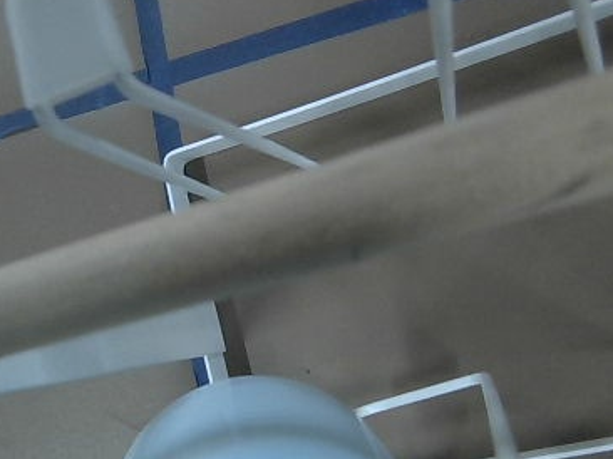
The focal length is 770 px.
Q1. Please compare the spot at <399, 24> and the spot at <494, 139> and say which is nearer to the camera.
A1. The spot at <494, 139>

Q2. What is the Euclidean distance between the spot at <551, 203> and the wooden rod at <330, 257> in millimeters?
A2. 26 millimetres

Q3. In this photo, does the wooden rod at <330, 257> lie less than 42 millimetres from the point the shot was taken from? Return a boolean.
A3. False

